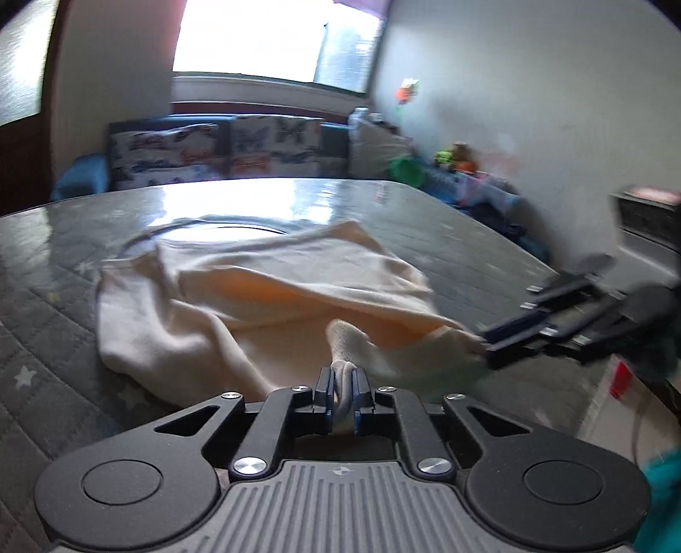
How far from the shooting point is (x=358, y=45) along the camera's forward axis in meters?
2.488

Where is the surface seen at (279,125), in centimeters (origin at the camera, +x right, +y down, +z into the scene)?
(-39.6, -107.6, 172.3)

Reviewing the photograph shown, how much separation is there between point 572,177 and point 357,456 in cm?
231.0

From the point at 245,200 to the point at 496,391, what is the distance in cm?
47.5

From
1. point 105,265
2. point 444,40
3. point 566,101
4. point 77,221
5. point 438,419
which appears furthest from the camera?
point 444,40

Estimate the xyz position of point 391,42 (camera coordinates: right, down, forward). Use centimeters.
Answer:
(49.2, -265.0, 244.4)

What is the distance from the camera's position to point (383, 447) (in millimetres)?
193

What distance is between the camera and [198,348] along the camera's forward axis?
0.189 metres

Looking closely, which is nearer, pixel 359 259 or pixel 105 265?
pixel 105 265

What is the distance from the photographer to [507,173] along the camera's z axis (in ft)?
6.655

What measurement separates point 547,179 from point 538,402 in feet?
7.195

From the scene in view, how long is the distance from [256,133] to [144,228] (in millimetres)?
1599

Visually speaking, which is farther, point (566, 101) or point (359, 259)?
point (566, 101)

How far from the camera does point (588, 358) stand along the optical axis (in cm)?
14.9

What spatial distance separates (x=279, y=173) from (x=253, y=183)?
1358mm

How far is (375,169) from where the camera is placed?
7.234ft

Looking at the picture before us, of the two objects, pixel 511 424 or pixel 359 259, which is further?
pixel 359 259

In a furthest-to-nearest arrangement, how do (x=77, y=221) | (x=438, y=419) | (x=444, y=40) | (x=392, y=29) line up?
1. (x=392, y=29)
2. (x=444, y=40)
3. (x=77, y=221)
4. (x=438, y=419)

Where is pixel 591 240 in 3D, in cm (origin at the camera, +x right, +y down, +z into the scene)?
(166.9, -39.4, 162.8)

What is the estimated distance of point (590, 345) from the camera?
0.147 m

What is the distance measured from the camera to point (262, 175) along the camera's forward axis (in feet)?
5.794

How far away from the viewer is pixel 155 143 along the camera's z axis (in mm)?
1305

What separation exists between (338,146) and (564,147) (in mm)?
1646
